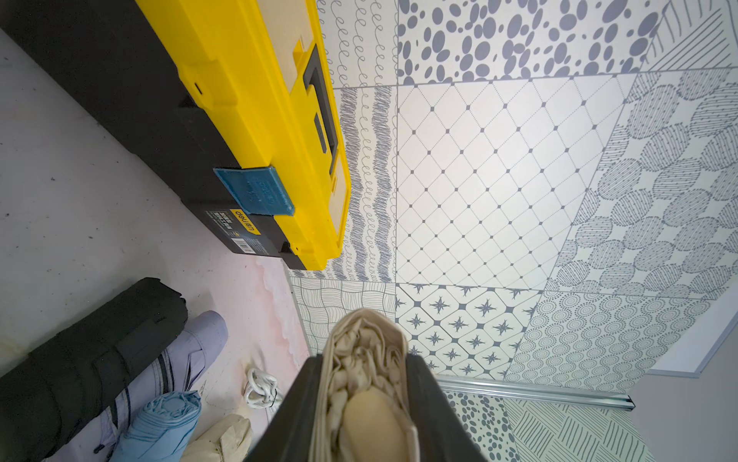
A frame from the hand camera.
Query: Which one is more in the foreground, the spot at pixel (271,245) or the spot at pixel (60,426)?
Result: The spot at pixel (60,426)
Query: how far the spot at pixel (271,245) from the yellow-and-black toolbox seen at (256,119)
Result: 207 millimeters
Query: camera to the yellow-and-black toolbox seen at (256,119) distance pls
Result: 200 millimeters
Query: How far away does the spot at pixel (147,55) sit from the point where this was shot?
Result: 161 millimeters
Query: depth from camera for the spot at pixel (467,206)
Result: 510 millimeters
